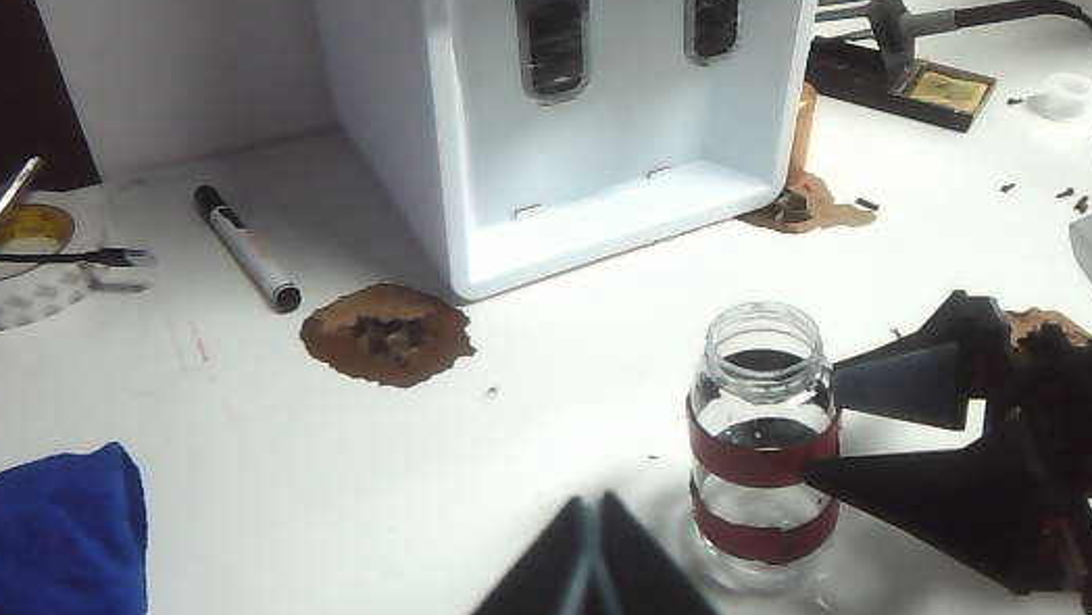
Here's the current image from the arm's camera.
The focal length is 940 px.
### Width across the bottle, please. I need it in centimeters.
My estimate is 6.0 centimeters.

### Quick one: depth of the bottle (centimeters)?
Depth: 37.6 centimeters.

